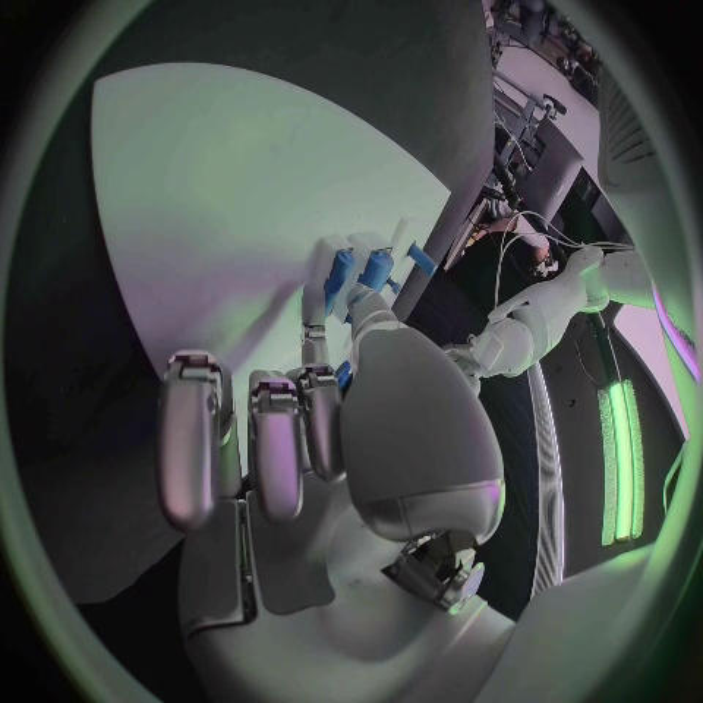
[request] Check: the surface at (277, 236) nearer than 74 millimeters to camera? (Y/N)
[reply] N
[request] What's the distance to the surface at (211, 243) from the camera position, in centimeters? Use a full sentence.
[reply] Looking through the camera, the surface at (211, 243) is about 6.7 centimeters away.
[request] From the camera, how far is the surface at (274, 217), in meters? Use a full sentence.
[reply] The surface at (274, 217) is at a depth of 0.085 meters.
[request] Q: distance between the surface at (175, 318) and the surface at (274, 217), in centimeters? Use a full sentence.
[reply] The distance from the surface at (175, 318) to the surface at (274, 217) is 6.1 centimeters.
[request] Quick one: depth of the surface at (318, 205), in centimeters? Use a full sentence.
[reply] The range from the camera to the surface at (318, 205) is 10.1 centimeters.
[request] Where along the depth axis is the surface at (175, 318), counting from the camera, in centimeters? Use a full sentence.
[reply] Looking through the camera, the surface at (175, 318) is about 7.0 centimeters away.
